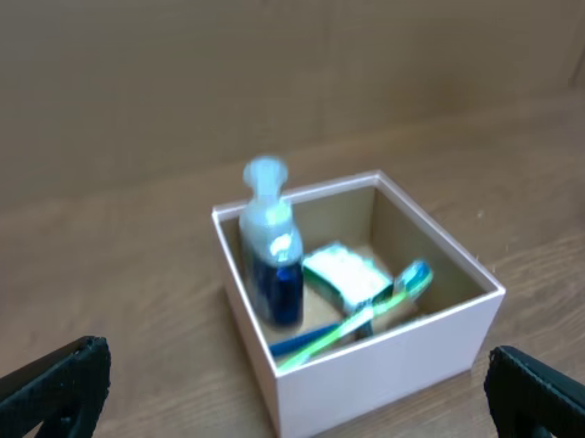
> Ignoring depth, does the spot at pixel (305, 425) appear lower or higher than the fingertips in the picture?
Lower.
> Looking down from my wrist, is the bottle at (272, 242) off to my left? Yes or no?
Yes.
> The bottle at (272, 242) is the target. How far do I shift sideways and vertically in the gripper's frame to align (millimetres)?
21 mm left and 92 mm down.
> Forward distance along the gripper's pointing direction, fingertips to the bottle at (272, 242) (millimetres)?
Approximately 222 mm.
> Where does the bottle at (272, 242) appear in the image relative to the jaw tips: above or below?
Above.
